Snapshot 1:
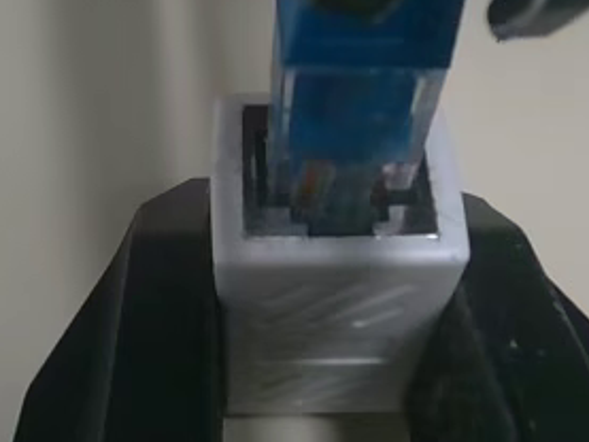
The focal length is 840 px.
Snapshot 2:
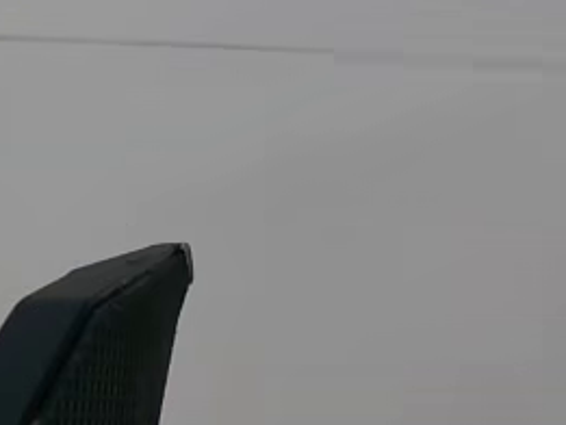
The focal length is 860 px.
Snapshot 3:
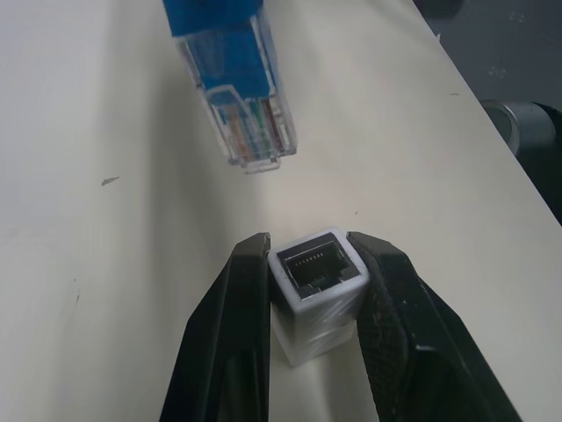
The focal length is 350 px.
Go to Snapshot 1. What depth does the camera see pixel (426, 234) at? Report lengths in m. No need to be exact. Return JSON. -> {"value_m": 0.07}
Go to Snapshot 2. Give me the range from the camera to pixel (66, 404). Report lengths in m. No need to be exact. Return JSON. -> {"value_m": 0.07}
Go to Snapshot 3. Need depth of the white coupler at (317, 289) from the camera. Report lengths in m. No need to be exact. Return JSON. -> {"value_m": 0.07}
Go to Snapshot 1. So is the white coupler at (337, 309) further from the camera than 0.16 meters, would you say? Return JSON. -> {"value": false}
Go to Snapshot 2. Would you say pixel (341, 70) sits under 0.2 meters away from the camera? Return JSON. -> {"value": false}
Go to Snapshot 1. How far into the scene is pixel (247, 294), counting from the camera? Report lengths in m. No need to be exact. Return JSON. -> {"value_m": 0.07}
